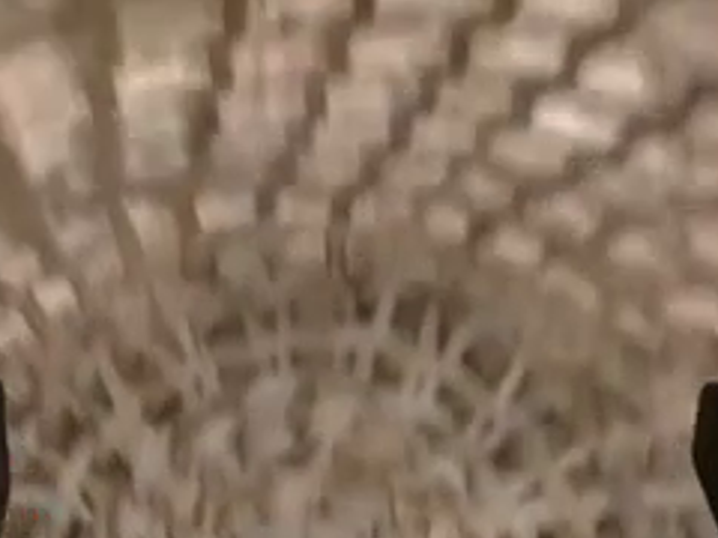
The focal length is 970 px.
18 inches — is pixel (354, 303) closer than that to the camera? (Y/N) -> Y.
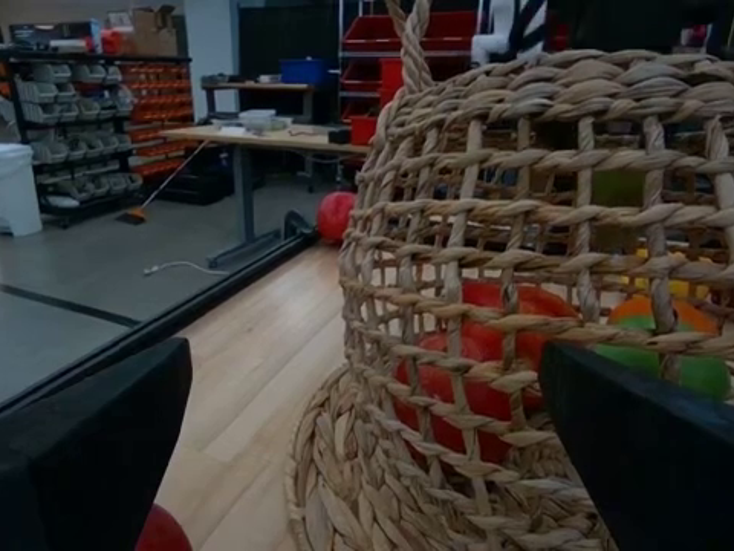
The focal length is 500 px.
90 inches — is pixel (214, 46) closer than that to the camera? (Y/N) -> N.
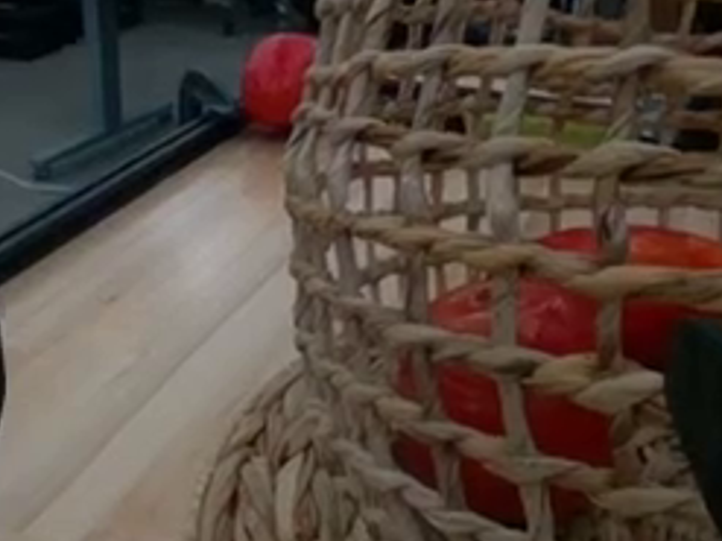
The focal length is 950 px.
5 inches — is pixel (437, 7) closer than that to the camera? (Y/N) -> N.
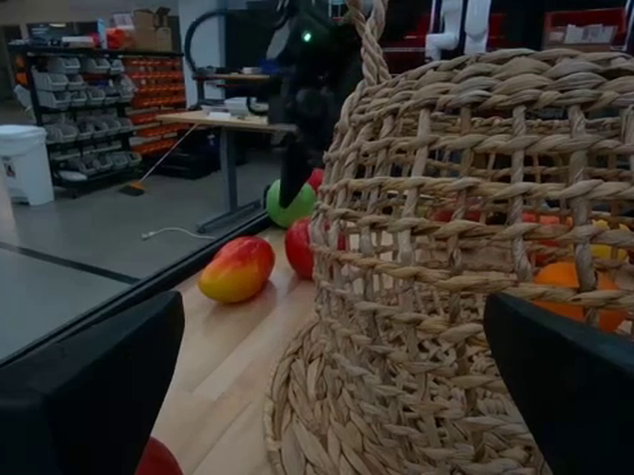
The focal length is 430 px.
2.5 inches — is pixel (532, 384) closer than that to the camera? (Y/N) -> N.
